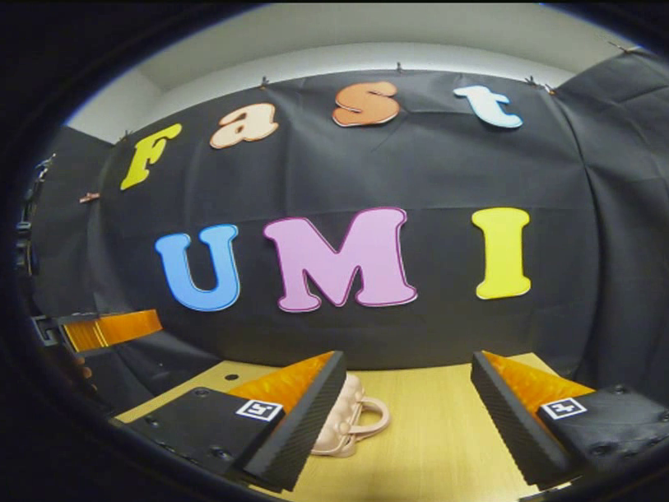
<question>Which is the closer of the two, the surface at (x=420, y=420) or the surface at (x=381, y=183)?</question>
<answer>The surface at (x=420, y=420)</answer>
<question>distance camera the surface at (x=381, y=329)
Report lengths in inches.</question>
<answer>24 inches</answer>
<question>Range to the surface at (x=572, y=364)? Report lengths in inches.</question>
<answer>19 inches</answer>
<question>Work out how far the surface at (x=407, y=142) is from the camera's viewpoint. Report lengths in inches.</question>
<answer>22 inches</answer>
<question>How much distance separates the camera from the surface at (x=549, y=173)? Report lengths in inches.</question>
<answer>18 inches</answer>
